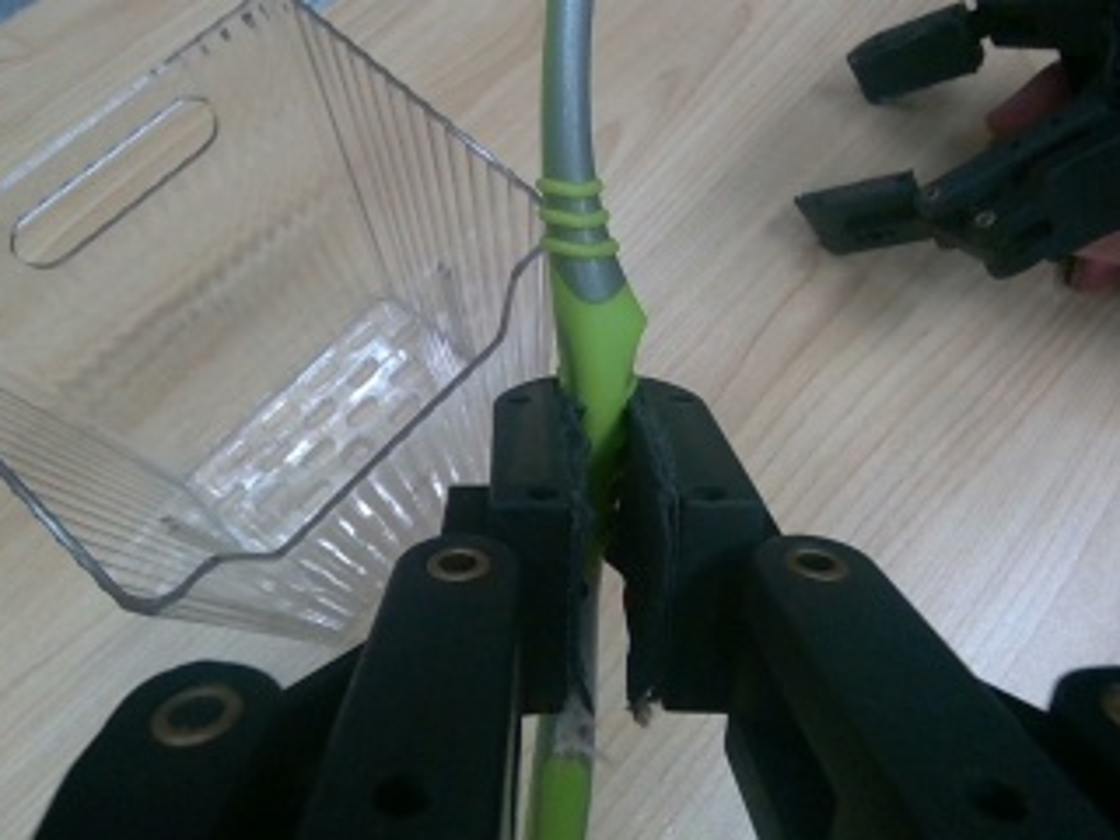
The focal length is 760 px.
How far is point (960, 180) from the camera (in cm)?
21.3
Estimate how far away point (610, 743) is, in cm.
21.1
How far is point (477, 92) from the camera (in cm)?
30.5
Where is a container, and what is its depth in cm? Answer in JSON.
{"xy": [215, 323], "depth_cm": 21.9}
